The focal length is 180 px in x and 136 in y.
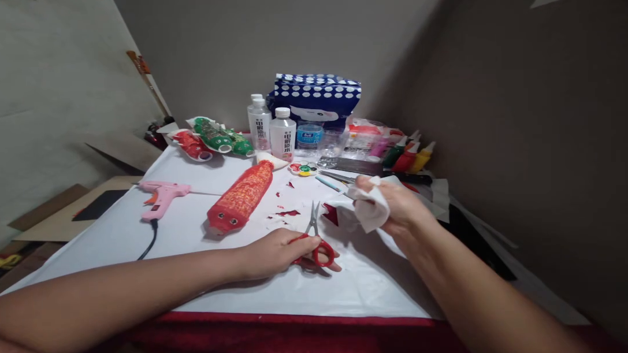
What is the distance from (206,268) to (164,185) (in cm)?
27.1

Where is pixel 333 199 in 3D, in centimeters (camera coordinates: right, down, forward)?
(3.8, 6.2, 39.2)

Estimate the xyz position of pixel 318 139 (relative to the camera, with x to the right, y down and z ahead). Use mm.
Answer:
(11, -137, 494)

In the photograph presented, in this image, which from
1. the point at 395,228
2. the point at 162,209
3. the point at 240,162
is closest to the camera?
the point at 395,228

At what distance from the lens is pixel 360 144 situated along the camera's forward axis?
0.558 metres

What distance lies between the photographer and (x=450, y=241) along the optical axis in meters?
0.235

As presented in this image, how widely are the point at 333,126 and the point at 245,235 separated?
0.423 m

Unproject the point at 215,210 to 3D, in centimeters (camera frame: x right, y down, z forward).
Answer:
(-15.2, 6.9, 26.5)

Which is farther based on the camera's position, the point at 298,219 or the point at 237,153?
the point at 237,153

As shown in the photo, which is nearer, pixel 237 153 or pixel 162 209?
pixel 162 209

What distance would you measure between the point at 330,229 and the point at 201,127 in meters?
0.444

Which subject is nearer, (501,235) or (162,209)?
(162,209)

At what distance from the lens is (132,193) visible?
1.155ft

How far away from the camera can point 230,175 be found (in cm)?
43.2

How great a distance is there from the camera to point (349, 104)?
1.475ft

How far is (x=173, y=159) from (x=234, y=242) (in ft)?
1.299

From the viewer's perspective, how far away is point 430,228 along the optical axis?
23.6cm

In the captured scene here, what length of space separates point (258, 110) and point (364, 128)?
31.5 cm

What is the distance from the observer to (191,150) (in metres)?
0.423

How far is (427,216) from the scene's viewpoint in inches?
9.54

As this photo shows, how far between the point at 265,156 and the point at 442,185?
0.418 meters

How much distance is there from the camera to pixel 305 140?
49.0 centimetres

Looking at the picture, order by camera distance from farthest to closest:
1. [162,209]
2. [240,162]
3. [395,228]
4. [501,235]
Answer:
1. [240,162]
2. [501,235]
3. [162,209]
4. [395,228]
